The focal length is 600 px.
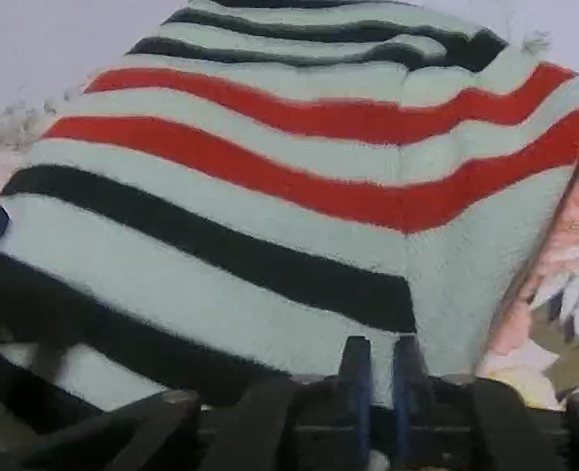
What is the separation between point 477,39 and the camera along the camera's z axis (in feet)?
0.805

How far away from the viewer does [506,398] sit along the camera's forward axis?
90mm

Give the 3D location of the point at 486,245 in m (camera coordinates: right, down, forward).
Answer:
(0.059, 0.003, 0.173)

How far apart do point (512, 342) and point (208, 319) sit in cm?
9.6

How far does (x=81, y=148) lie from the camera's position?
219mm

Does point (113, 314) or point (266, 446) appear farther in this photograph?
point (113, 314)

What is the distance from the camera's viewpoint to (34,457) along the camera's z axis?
0.073 m

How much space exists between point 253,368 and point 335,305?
32mm

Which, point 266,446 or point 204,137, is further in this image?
point 204,137

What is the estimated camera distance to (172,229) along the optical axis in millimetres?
191

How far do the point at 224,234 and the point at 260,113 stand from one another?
6.0 cm

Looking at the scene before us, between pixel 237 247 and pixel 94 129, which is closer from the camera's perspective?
pixel 237 247

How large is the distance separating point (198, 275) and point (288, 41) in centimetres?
14.1

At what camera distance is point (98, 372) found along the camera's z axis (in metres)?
0.169

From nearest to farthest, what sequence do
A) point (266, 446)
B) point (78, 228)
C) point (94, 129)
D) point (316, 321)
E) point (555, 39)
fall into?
point (266, 446) → point (316, 321) → point (78, 228) → point (94, 129) → point (555, 39)

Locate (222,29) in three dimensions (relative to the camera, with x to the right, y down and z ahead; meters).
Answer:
(-0.036, -0.104, 0.295)

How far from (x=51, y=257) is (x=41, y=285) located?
10 millimetres

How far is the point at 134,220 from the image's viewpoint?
19.5cm

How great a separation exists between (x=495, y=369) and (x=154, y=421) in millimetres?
126

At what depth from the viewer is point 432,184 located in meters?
0.188

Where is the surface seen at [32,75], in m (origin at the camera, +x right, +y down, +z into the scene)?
(-0.186, -0.110, 0.392)

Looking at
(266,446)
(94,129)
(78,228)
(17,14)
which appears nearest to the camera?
(266,446)

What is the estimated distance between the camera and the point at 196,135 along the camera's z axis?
217mm
